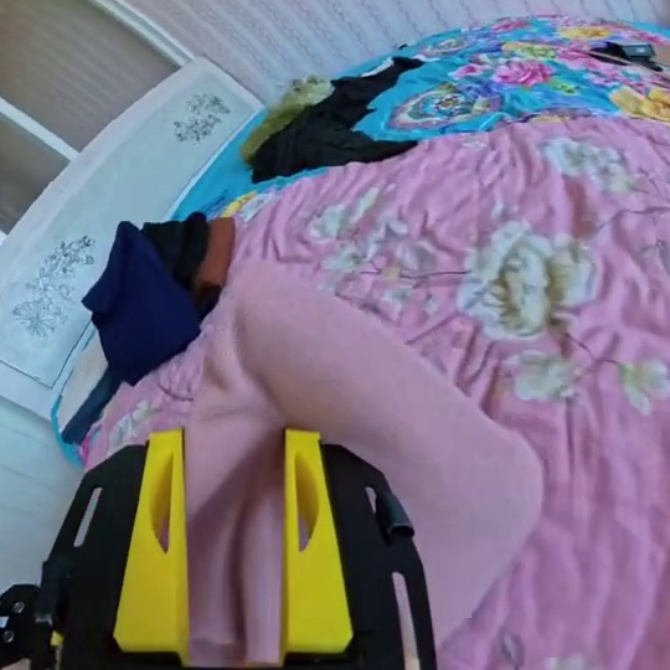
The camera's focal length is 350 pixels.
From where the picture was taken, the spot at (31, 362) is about 88.4 centimeters away.
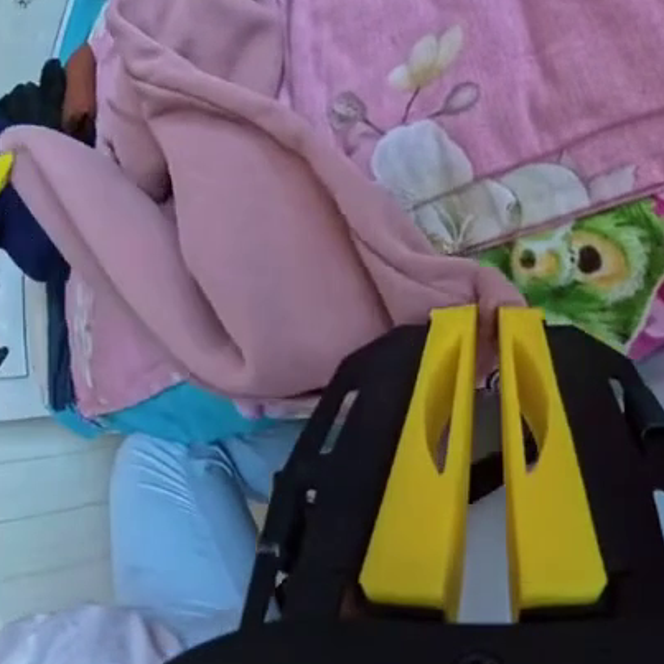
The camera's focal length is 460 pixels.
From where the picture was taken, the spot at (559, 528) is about 6.1 centimeters away.
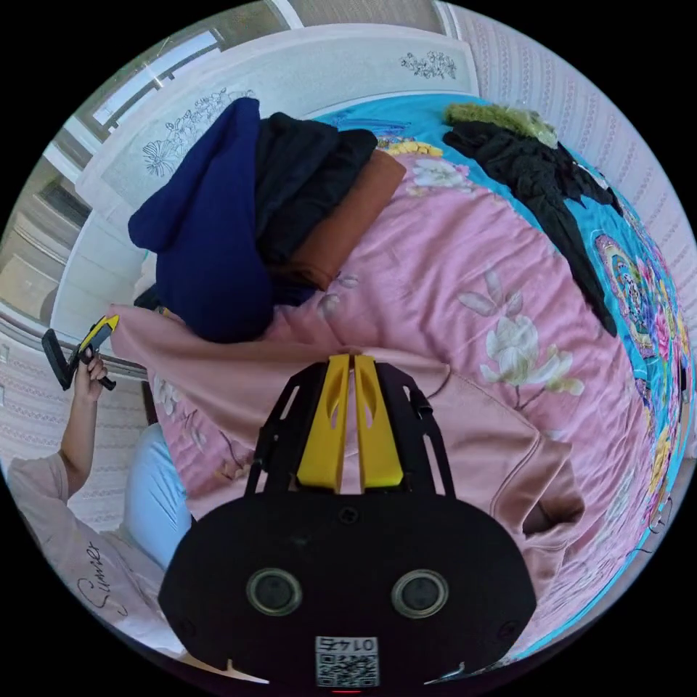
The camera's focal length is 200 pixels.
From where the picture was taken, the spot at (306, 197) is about 18.2 centimeters away.
